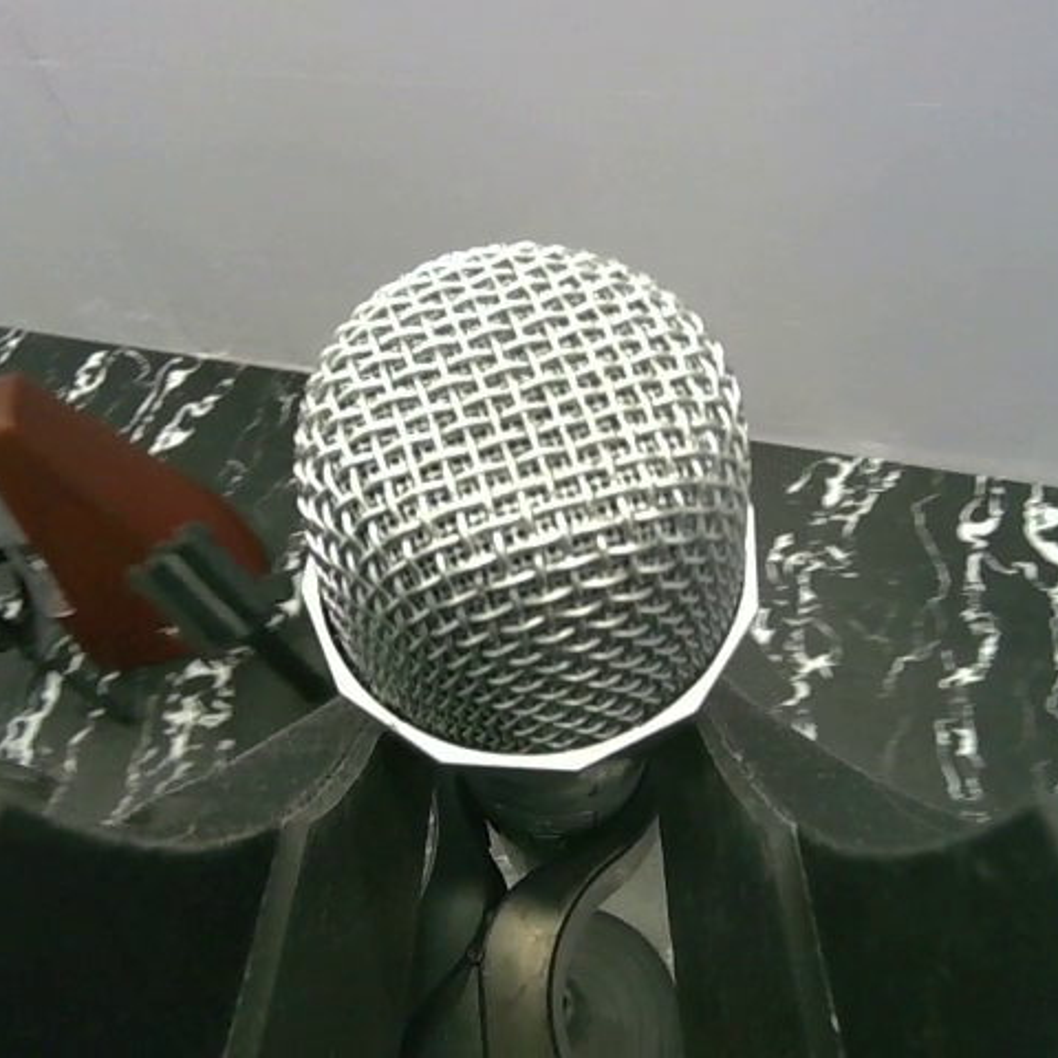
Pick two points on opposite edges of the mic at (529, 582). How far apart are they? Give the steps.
Real size ~ 5.8 cm
Opposite edges: (505, 246), (544, 771)
Size in pixels = sqrt((544 - 505)**2 + (771 - 246)**2) = 526 px
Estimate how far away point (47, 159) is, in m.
0.563
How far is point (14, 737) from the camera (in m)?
0.534
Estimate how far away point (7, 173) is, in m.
0.582
